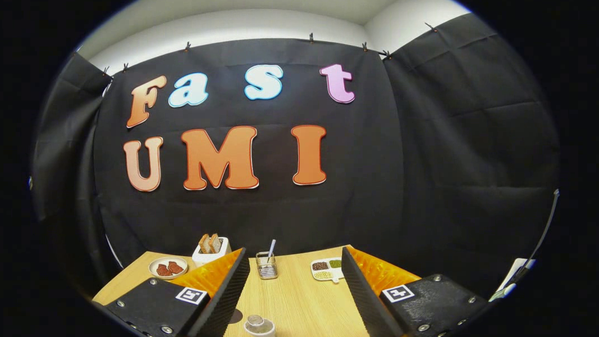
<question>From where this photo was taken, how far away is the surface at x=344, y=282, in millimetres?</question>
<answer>503mm.</answer>
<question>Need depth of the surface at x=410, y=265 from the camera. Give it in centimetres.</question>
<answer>73cm.</answer>
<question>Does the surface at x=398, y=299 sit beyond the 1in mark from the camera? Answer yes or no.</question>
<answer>Yes.</answer>
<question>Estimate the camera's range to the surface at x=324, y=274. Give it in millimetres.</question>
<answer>549mm.</answer>
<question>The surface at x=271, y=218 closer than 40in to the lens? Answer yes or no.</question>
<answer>Yes.</answer>
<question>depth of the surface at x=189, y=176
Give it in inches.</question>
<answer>28in.</answer>
